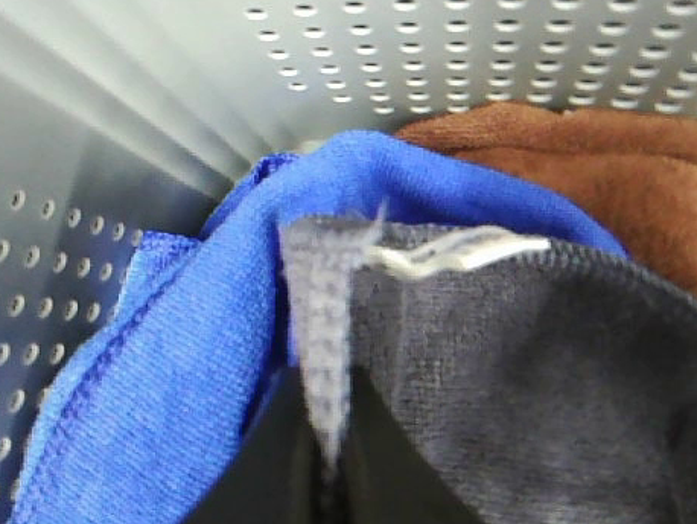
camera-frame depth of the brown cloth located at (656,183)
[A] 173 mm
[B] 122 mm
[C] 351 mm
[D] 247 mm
[A] 173 mm
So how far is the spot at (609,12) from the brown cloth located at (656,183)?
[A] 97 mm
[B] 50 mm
[B] 50 mm
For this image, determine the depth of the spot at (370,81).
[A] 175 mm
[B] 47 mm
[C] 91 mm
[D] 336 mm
[A] 175 mm
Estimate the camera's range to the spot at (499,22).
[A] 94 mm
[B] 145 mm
[B] 145 mm
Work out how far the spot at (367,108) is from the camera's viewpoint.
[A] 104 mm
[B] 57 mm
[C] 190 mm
[C] 190 mm
